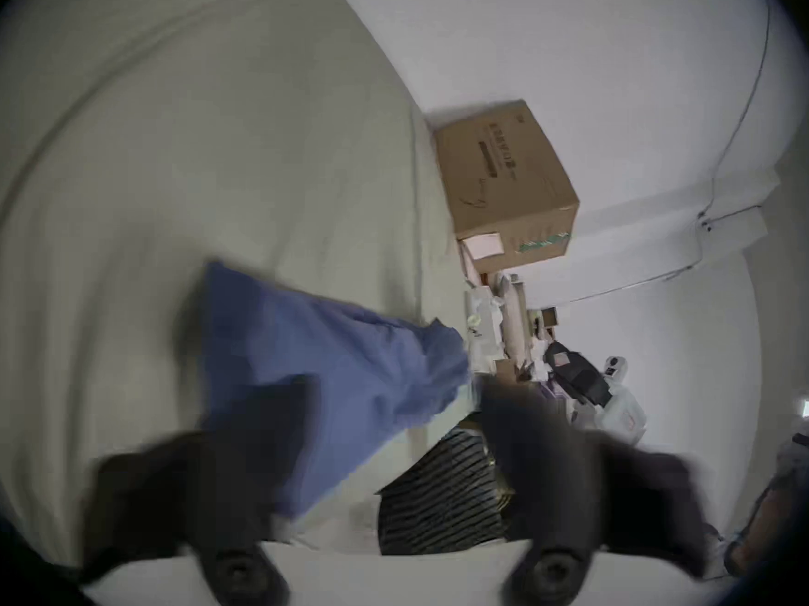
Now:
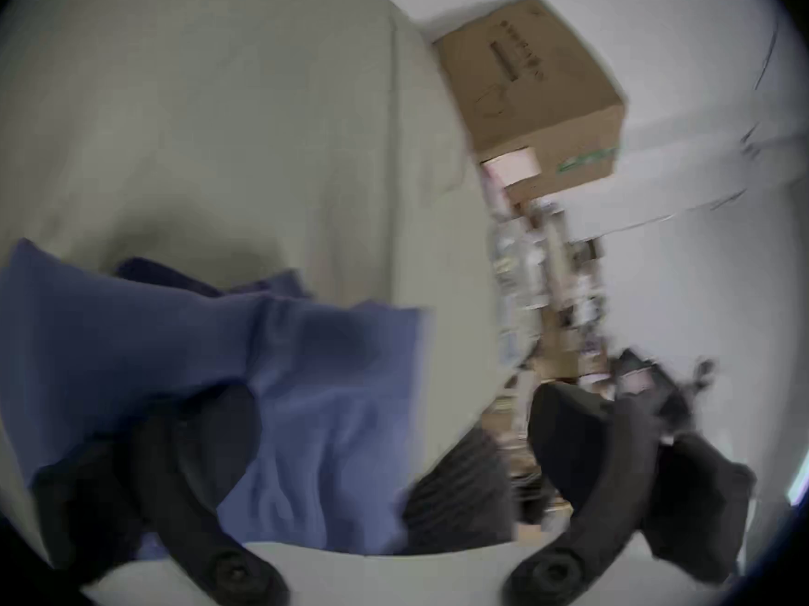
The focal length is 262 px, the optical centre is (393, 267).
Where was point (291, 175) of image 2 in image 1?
[384, 253]
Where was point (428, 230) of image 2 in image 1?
[432, 290]
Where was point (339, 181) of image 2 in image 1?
[399, 258]
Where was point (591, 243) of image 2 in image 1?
[549, 311]
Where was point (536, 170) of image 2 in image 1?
[501, 249]
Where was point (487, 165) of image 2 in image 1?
[463, 242]
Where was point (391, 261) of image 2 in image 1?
[417, 306]
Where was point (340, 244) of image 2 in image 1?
[400, 293]
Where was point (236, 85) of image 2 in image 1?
[361, 194]
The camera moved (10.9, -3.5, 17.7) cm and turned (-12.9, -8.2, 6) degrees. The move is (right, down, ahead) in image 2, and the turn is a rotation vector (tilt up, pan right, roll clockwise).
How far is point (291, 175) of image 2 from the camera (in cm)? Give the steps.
In image 1: (384, 253)
Lens distortion: too large to triangulate
Estimated depth: about 17.9 cm
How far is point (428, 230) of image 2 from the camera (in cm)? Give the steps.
In image 1: (432, 290)
Lens distortion: small
Corrected for the turn = (432, 290) rotated by (12.9, 8.2, -6) degrees = (471, 224)
Parallax in x = 471 - 428 = 43 px
Pixels from centre = 471 - 393 = 78 px
Depth = (focal length * move right - pixels from centre * move ahead) / parallax = (262 * 10.9 - 78 * 17.7) / 43 = (2855.8 - 1380.6) / 43 = 1475.2 / 43 = 34.3 cm
